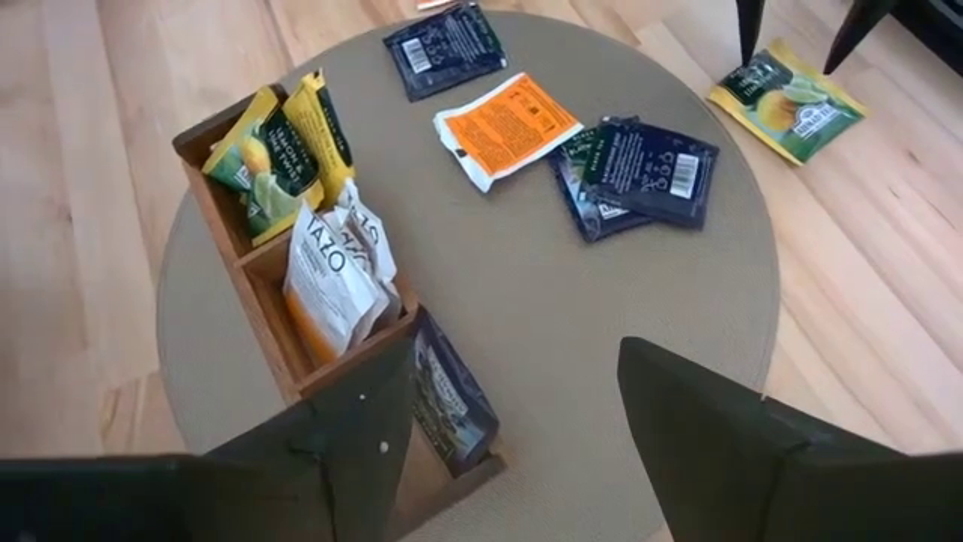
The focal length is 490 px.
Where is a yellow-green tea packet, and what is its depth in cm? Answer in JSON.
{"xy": [784, 100], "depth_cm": 30.9}
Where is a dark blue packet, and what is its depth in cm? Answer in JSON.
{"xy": [446, 50], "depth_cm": 34.9}
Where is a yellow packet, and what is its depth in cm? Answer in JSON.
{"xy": [309, 106], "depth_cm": 26.1}
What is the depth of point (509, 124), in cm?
32.3
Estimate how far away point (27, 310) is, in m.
0.315
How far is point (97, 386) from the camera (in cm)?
29.2
